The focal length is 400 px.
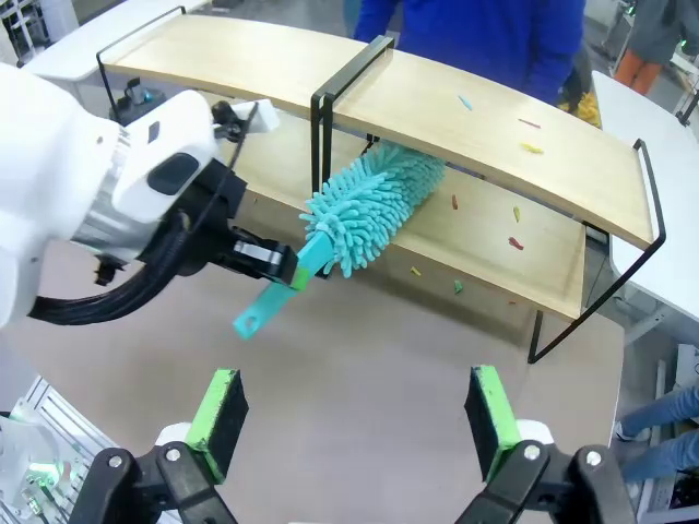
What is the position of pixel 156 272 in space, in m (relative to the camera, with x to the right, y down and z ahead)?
(-0.130, 0.001, 0.245)

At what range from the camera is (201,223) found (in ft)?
0.819

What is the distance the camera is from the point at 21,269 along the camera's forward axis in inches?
7.21

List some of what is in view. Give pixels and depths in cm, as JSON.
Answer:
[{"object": "duster", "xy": [371, 213], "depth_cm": 44.1}]

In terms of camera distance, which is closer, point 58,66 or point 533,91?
point 533,91

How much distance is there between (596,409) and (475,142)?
1.736 ft

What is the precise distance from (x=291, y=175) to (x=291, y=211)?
0.067 meters

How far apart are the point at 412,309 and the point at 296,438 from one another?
290 millimetres

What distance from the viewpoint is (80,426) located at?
1.676 ft

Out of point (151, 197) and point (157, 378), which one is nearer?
point (151, 197)

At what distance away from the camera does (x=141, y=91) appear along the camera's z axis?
5.586ft

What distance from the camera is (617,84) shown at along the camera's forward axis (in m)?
1.305

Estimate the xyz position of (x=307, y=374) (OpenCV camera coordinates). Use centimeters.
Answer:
(-6.6, 16.4, 60.2)

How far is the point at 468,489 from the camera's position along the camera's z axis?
1.688 ft

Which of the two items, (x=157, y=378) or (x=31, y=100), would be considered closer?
(x=31, y=100)

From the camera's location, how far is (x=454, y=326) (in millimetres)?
662

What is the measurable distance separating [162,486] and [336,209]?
0.365 meters

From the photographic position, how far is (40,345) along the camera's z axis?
1.879ft
